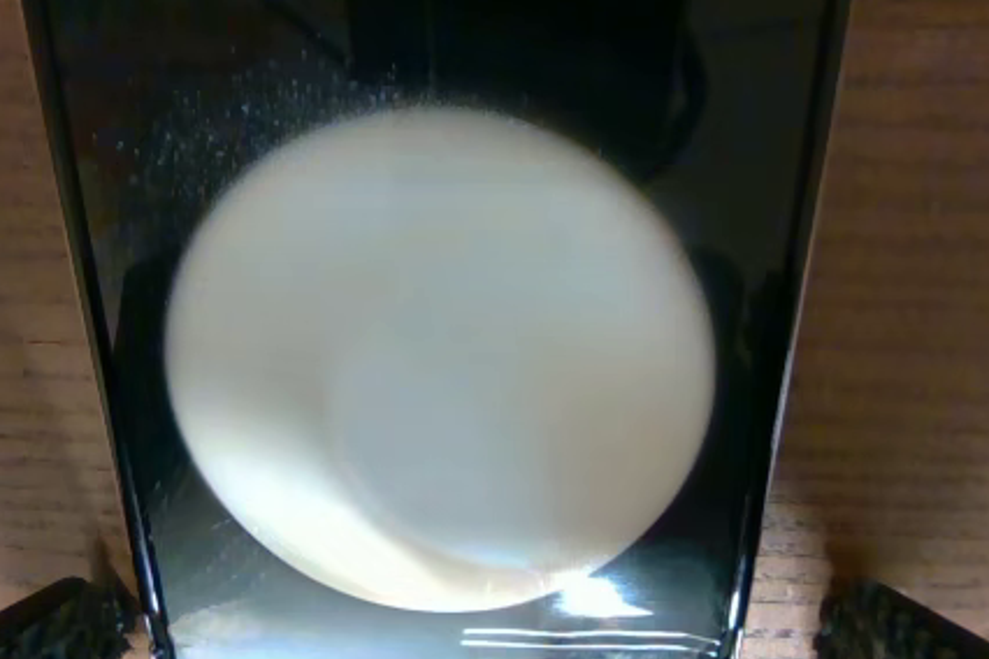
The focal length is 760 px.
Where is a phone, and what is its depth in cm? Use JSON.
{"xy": [651, 47], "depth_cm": 6.6}
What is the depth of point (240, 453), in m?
0.079
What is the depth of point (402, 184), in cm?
6.9
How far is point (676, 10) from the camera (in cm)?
6.5
